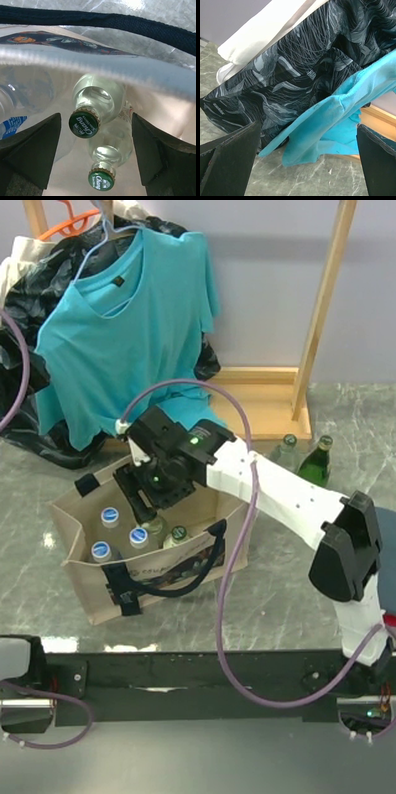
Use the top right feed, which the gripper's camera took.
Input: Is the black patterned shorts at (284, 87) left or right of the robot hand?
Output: Left.
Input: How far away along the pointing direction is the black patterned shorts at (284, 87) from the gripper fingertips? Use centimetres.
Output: Approximately 7.0 cm.
